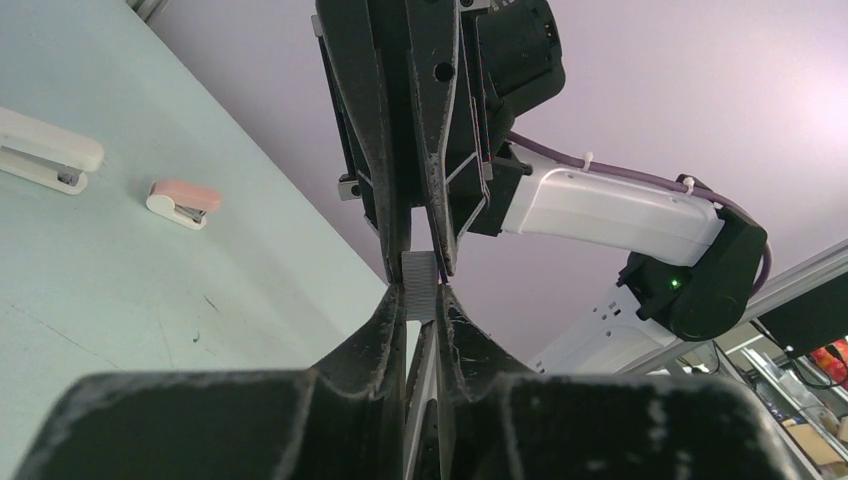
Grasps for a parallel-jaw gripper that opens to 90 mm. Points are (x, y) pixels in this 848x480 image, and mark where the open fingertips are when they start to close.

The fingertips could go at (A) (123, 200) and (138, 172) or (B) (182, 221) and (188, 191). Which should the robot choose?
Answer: B

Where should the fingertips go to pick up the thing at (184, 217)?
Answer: [[135, 184], [217, 225]]

